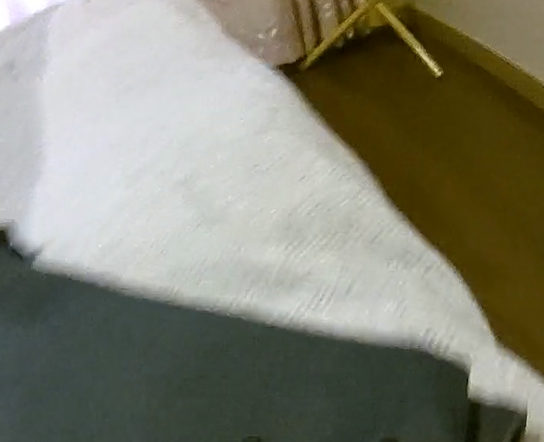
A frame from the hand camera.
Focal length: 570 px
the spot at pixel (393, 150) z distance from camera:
1.5 metres
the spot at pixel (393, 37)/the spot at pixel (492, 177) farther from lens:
The spot at pixel (393, 37)
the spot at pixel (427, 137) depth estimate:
1.6 metres
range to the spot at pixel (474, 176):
1.4 metres
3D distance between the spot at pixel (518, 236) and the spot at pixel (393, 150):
0.4 metres
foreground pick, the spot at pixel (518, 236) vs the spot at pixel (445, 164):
The spot at pixel (518, 236)
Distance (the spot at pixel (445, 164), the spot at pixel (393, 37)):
0.7 metres
